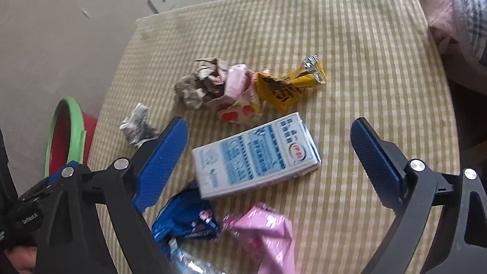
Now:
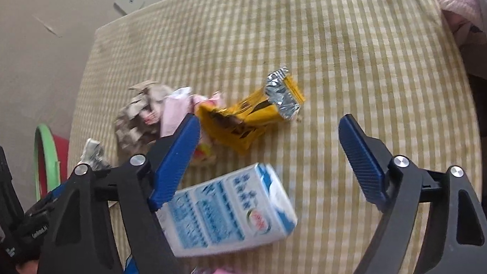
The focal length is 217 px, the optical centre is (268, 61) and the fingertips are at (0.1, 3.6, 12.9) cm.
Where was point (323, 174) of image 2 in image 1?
[339, 130]
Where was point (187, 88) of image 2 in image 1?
[243, 65]
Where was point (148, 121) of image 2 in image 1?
[216, 82]
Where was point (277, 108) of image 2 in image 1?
[313, 76]
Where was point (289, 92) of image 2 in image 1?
[318, 72]
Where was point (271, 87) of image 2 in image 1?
[308, 65]
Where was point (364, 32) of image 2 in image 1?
[370, 38]
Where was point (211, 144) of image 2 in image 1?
[260, 104]
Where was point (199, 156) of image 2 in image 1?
[249, 113]
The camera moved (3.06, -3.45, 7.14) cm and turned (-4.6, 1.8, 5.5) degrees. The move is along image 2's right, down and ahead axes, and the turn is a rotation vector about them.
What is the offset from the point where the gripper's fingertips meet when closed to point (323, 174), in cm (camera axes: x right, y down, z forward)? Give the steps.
Match in image 1: (339, 130)
Lens distortion: too large to triangulate
Depth by eye ≈ 13.6 cm
Right of the camera ≈ 3.9 cm
Down from the camera ≈ 8.0 cm
From the fingertips = (right, down, depth) − fingertips = (3.9, 8.0, 13.6) − (0.1, 3.6, 12.9) = (3.8, 4.4, 0.7) cm
Would the fingertips close on that exact spot? no
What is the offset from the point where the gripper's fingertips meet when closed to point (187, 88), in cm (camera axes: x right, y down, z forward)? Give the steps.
Match in image 1: (243, 65)
Lens distortion: too large to triangulate
Depth by eye ≈ 16.8 cm
Right of the camera ≈ -6.6 cm
Down from the camera ≈ 2.2 cm
From the fingertips = (right, down, depth) − fingertips = (-6.6, 2.2, 16.8) − (0.1, 3.6, 12.9) = (-6.7, -1.4, 3.9) cm
Would the fingertips close on that exact spot? no
